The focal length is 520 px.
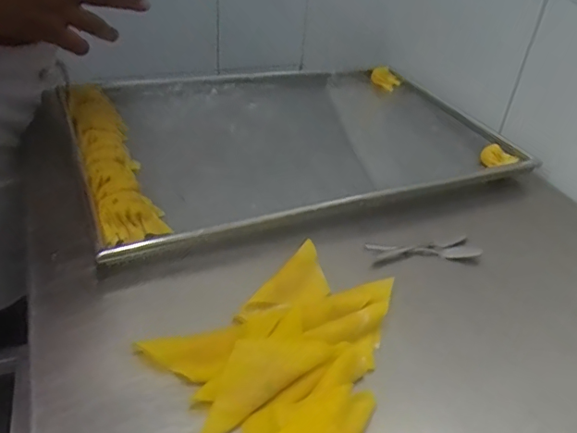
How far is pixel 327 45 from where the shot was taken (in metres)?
1.552

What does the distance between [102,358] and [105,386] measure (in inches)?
1.28

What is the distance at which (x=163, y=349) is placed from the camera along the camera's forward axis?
0.446m

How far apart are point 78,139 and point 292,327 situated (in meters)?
0.410

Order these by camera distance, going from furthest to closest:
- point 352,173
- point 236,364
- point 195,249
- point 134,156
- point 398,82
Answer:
point 398,82
point 352,173
point 134,156
point 195,249
point 236,364

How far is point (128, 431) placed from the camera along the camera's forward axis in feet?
1.306

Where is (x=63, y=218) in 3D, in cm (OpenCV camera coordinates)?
(-28.5, 0.3, 66.7)

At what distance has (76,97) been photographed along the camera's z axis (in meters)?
0.744

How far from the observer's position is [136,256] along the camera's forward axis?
1.719 feet

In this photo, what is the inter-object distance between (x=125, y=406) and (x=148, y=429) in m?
0.031

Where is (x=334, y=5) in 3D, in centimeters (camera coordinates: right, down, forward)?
(13.3, -61.2, 149.0)

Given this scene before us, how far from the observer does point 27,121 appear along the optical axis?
0.732 m

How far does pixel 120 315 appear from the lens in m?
0.496

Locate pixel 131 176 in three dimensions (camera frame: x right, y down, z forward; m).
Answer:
(-0.195, -0.050, 0.654)

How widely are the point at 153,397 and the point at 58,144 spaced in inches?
16.96

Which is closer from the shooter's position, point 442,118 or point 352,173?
point 352,173

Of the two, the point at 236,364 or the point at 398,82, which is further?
the point at 398,82

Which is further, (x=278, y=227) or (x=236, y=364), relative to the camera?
(x=278, y=227)

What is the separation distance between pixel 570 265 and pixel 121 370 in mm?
530

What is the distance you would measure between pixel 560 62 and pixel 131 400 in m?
0.711

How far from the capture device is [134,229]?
1.848 feet

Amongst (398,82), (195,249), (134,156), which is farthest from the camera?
(398,82)

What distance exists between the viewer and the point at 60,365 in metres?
0.445
